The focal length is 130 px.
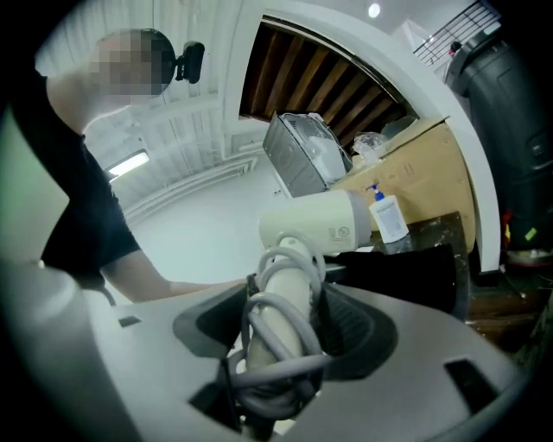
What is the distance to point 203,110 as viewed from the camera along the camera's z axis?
128.3cm

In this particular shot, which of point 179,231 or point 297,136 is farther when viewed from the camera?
point 179,231

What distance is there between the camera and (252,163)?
8.990ft

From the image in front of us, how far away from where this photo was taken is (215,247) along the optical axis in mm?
2314

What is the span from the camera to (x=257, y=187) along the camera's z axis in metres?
2.933

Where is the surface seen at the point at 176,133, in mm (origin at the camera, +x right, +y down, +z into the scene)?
(-1467, -1218, 1350)

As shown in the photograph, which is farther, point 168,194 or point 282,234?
point 168,194

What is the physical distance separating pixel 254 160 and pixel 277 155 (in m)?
1.597

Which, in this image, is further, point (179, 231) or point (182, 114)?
point (179, 231)

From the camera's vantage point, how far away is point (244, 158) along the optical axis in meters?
2.506

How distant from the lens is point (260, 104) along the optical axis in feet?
4.937

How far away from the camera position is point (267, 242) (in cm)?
12.8

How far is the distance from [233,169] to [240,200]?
0.680m

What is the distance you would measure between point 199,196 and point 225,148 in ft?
3.892

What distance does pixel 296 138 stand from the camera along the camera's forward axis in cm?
99.6

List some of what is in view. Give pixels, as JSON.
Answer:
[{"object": "grey cord", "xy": [277, 345]}]

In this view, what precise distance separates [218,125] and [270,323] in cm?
221.0

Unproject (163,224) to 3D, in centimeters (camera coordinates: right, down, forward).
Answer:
(-230.7, 9.3, 206.9)
